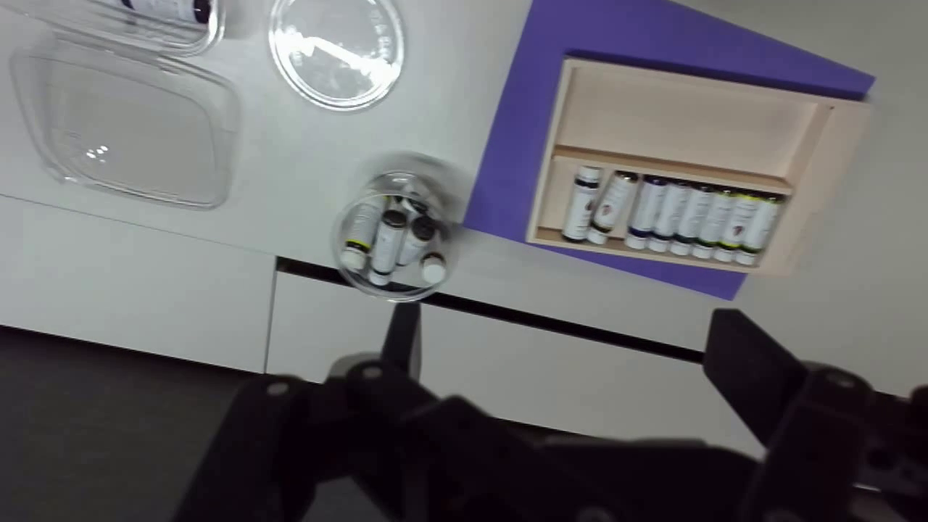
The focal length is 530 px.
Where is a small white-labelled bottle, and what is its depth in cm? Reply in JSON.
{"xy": [652, 196], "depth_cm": 52.6}
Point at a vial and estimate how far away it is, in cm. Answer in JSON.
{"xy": [623, 182], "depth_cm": 51.9}
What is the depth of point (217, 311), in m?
0.621
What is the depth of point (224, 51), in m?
0.478
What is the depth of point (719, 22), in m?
0.468
